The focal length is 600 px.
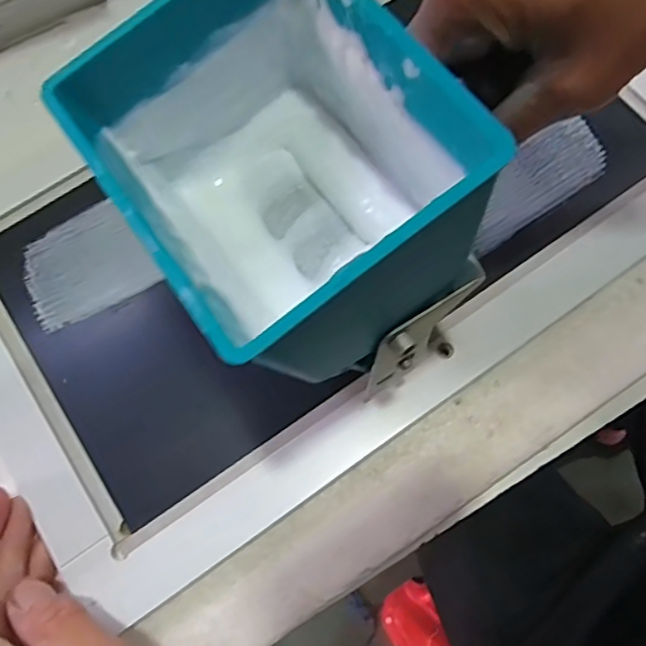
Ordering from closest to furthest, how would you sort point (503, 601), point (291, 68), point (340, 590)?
point (291, 68)
point (340, 590)
point (503, 601)

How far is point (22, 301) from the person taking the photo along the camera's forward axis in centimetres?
32.9

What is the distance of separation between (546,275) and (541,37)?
6.10 inches

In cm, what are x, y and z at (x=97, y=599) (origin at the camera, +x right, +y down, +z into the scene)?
(-10.4, 12.7, 27.3)

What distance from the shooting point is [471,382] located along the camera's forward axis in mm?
308

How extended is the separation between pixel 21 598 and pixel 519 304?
275 mm

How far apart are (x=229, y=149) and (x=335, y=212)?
0.174 feet

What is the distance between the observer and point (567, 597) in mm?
457

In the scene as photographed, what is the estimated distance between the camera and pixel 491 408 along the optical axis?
30.4 cm

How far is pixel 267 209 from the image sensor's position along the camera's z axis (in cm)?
24.0

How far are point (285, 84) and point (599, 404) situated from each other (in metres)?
0.22

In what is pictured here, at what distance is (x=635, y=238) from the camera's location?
1.069 ft

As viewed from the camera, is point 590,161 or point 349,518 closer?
point 349,518

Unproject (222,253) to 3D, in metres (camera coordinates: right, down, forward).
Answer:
(-0.038, -0.026, 0.232)

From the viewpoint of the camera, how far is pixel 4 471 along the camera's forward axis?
0.30 m

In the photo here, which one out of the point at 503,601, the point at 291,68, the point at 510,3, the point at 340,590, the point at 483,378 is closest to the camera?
the point at 510,3

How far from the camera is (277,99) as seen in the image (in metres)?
0.24

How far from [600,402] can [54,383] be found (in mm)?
284

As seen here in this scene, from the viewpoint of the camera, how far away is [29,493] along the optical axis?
292mm

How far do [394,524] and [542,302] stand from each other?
142mm

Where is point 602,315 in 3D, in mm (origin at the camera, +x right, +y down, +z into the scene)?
(151, -4, 321)

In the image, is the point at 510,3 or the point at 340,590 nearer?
the point at 510,3

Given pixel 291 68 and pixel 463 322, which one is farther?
pixel 463 322
